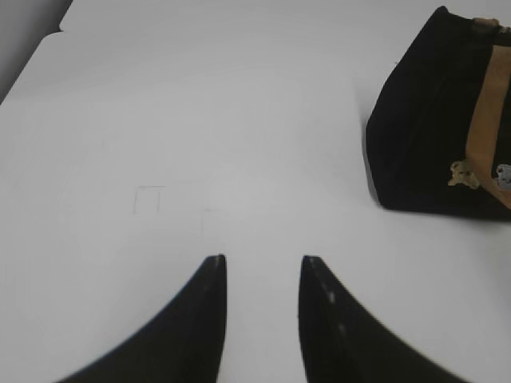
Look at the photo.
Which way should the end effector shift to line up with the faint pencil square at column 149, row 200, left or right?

left

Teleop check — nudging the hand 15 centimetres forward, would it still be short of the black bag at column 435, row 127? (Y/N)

Y

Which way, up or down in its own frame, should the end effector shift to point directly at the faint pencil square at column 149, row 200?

down

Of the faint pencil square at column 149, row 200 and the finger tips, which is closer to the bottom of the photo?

the finger tips

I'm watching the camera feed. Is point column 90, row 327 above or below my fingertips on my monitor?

below

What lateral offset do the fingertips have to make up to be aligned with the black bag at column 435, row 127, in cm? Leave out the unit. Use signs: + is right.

15.0

